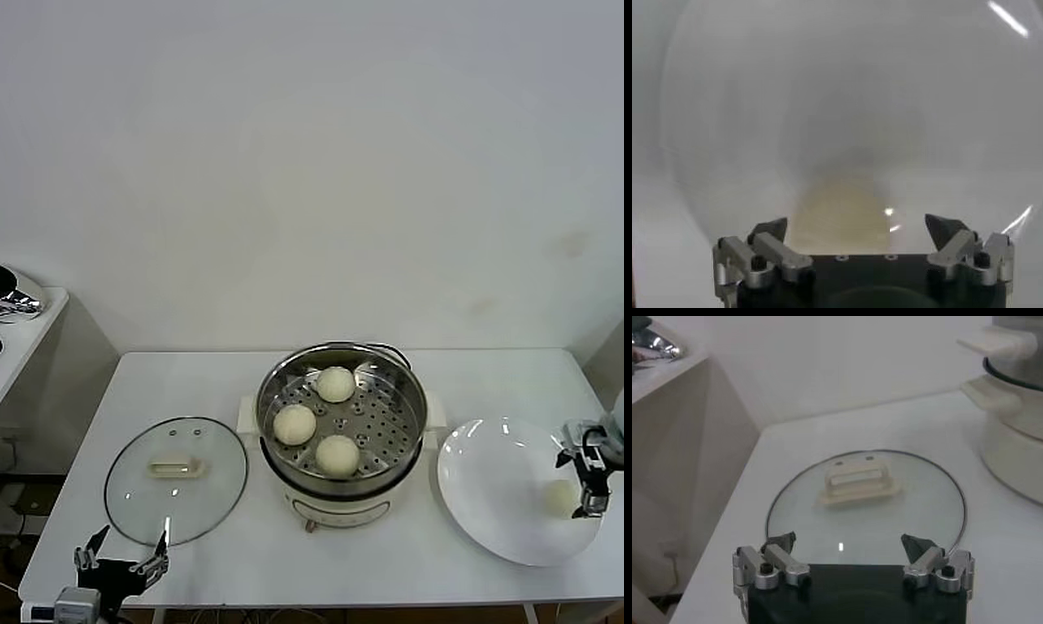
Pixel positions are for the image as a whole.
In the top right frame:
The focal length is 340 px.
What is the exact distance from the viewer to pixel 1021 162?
0.293 metres

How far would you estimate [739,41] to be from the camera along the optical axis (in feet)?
0.821

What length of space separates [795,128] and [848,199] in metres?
0.072

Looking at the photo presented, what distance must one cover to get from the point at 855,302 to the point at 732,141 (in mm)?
171

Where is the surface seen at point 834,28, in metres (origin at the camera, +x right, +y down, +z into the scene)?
(-0.003, -0.098, 0.261)

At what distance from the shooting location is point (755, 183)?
27.1 cm

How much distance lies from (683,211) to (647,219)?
0.100ft

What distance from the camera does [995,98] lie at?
0.282m

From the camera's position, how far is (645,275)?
27.4 cm

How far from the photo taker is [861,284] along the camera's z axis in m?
0.148

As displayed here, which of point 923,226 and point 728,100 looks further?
point 923,226

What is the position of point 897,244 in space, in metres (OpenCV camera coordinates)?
(0.051, 0.077, 0.291)

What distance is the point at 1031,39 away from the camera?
0.271 meters

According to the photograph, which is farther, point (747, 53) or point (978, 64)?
point (978, 64)

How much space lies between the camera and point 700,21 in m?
0.238

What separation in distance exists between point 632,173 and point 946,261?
0.783 ft
